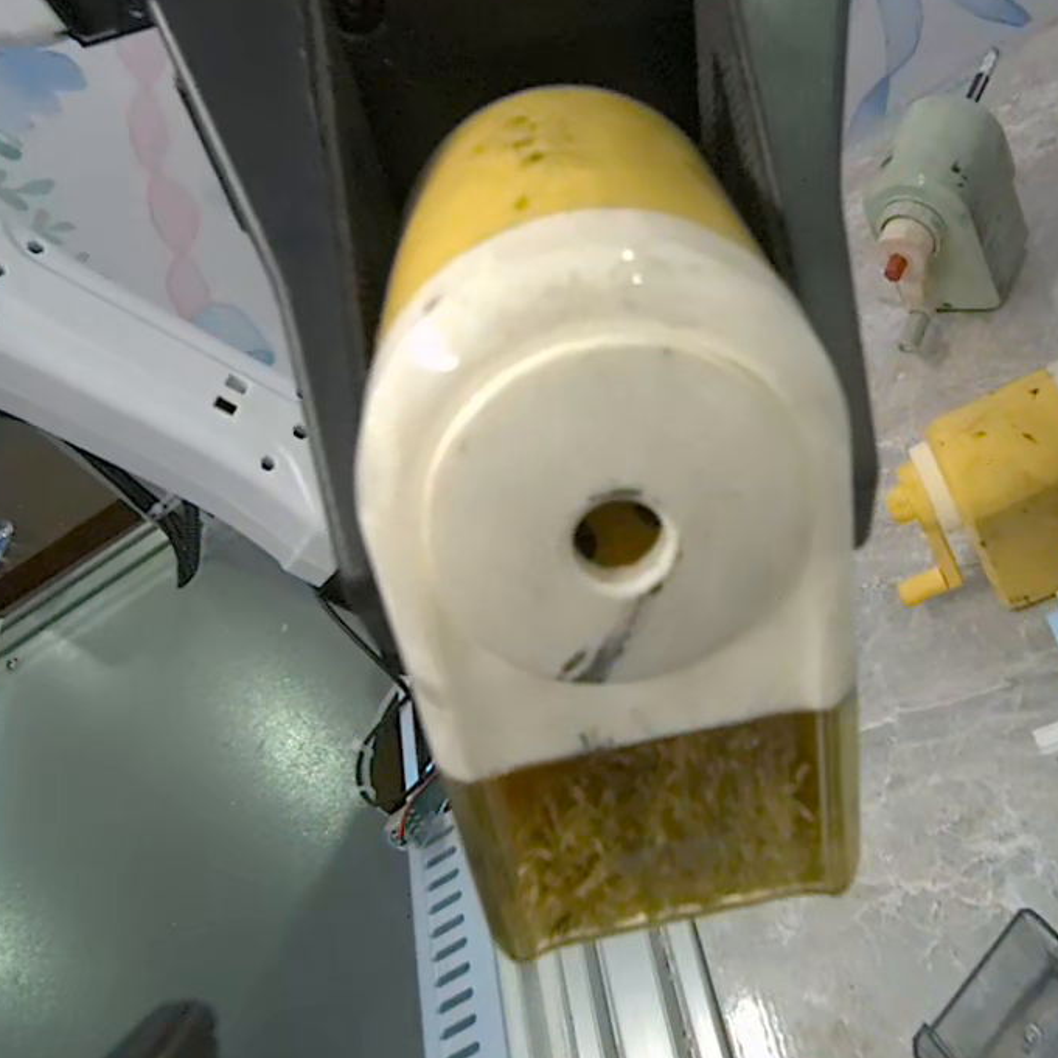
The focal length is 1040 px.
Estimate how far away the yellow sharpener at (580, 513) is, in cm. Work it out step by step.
Physical span ≈ 4.4 cm
Opposite edges: (372, 558), (849, 455)
Span in pixels = √((849 - 372)² + (558 - 455)²) = 488 px
Distance = focal length × physical span / span in pixels = 1040 × 4.4 / 488 = 9.4 cm
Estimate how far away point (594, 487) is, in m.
0.090
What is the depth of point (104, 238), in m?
0.681
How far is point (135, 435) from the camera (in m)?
0.400
